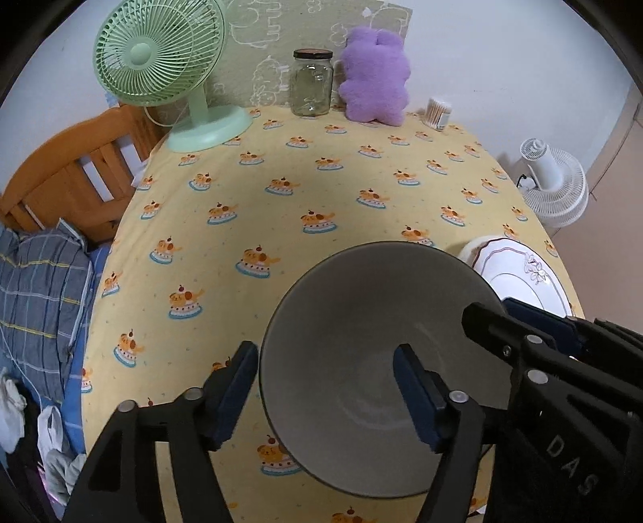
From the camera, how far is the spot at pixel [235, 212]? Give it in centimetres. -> ~27.0 centimetres.
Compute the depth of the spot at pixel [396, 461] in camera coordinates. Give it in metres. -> ~0.096 metres.
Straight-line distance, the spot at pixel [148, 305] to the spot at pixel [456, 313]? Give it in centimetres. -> ~26.7 centimetres.
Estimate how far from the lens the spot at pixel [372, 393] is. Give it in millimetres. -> ~129 millimetres.
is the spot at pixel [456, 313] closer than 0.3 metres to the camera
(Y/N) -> Y.
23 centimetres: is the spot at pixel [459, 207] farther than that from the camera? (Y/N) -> Y.
